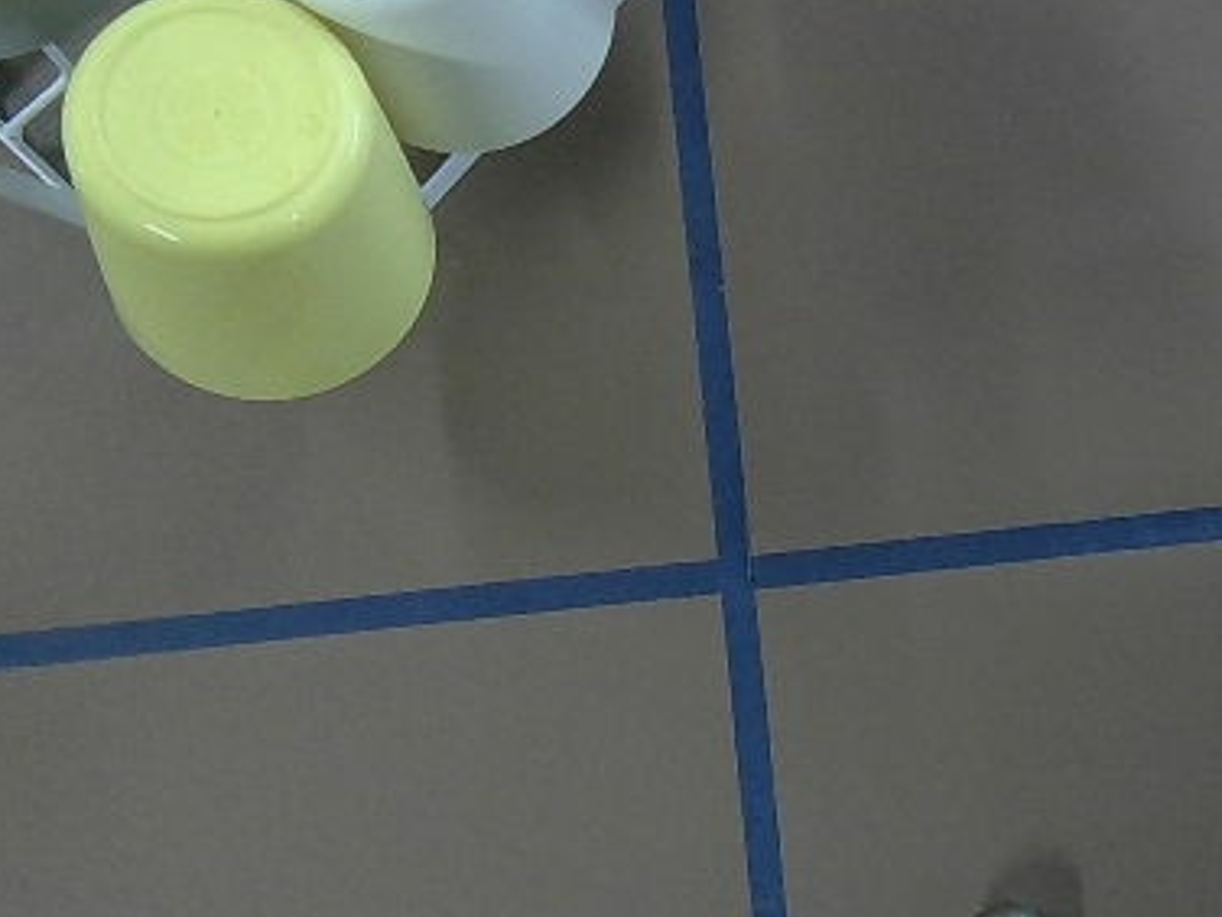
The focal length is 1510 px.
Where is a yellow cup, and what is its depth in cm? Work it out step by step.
Pixel: (238, 164)
Edge pixels: (96, 250), (393, 135)
Size in the image = sqrt((393 - 96)^2 + (250 - 135)^2) = 318 px
True size ≈ 6.3 cm
Distance = focal length * true size / size in the image = 1510 * 6.3 / 318 = 29.9 cm
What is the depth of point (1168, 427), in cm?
43.8
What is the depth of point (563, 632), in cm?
43.4
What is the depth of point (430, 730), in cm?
43.1
